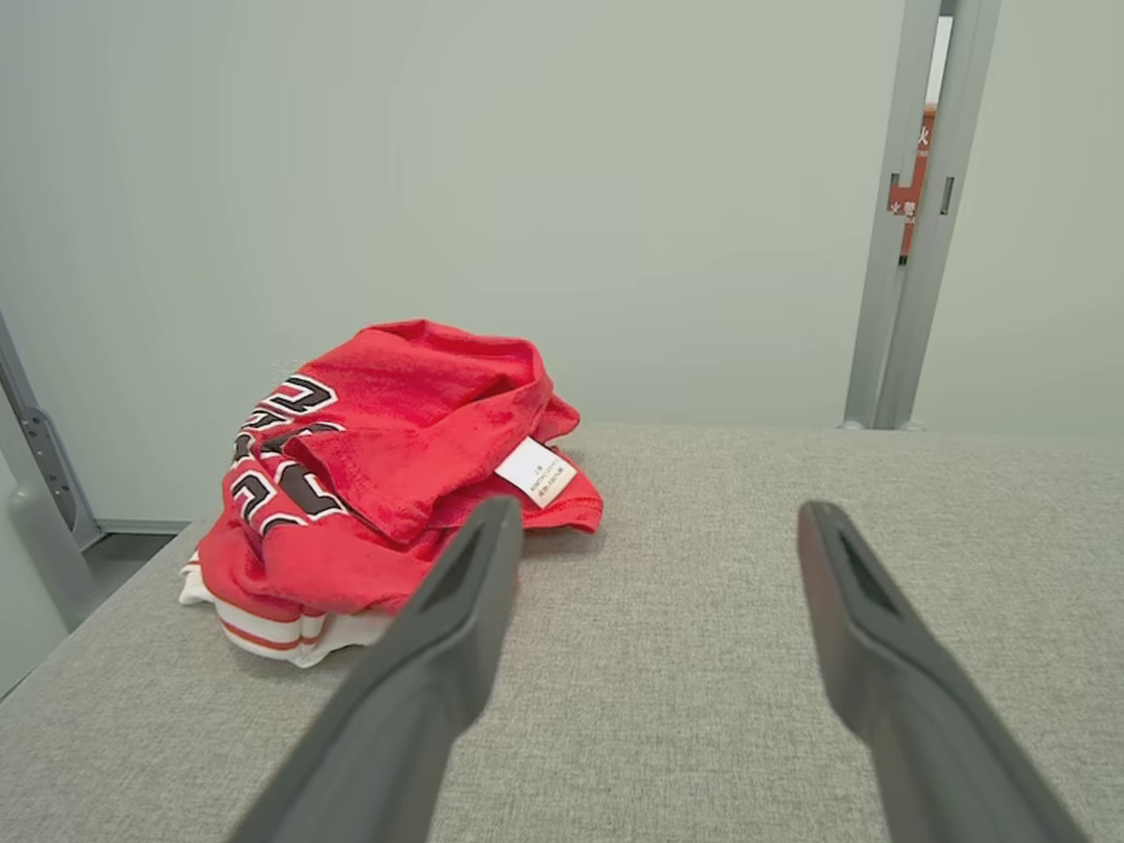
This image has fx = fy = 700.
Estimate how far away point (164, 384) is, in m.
0.79
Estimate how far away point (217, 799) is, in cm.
22.9
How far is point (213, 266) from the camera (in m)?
0.73
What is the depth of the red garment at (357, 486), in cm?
31.4
